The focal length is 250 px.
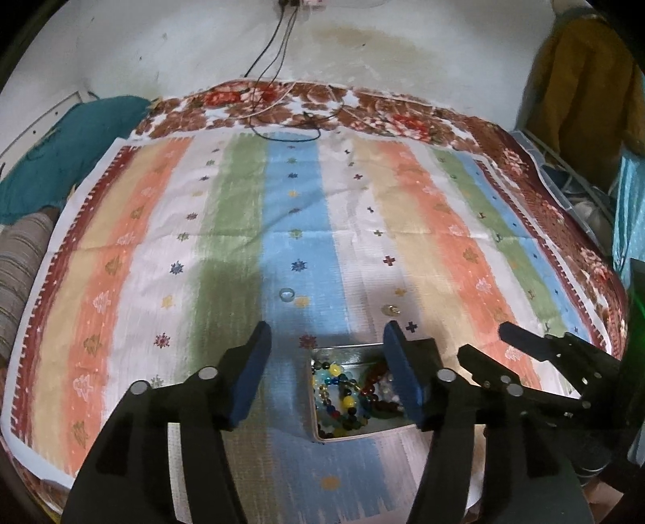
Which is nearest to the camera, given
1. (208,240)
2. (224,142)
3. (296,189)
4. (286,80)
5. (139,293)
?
(139,293)

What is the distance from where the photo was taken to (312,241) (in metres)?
0.393

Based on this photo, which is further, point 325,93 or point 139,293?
point 325,93

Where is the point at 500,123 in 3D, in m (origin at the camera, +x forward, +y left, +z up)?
(0.895, -0.910, 0.747)

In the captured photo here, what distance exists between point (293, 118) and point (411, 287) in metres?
0.635

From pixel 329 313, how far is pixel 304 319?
35mm

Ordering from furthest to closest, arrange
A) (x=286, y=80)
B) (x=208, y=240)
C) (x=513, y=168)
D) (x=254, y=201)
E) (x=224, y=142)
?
(x=513, y=168), (x=286, y=80), (x=224, y=142), (x=254, y=201), (x=208, y=240)

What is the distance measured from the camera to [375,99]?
770 mm

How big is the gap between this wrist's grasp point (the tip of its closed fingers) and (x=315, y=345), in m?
0.176

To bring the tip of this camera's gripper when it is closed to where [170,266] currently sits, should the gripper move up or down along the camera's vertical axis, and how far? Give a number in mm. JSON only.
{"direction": "up", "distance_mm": 34}

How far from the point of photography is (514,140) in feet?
2.761

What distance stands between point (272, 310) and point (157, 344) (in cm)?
16.2

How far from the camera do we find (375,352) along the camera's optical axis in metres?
0.260

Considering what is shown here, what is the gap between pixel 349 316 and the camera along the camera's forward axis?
1.064 feet

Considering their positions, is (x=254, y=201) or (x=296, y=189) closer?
(x=254, y=201)

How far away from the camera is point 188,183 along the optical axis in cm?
44.1

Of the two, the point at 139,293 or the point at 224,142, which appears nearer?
the point at 139,293

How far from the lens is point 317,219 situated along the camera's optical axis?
0.422 metres

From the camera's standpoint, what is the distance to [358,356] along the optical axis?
0.260m

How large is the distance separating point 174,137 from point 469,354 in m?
0.814

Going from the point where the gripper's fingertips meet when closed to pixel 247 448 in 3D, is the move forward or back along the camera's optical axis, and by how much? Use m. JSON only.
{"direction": "forward", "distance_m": 0.069}

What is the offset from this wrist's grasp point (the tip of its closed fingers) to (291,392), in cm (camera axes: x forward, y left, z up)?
(12.2, 4.0, -10.8)

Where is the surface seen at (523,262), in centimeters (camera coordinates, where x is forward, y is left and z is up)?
(45.8, -47.3, 0.8)

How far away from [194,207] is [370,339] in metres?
0.377

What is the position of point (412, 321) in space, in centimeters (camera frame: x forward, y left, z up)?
(32.9, -12.1, -7.8)

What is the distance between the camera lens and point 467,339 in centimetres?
31.8

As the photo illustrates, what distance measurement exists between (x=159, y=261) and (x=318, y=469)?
35.7 cm
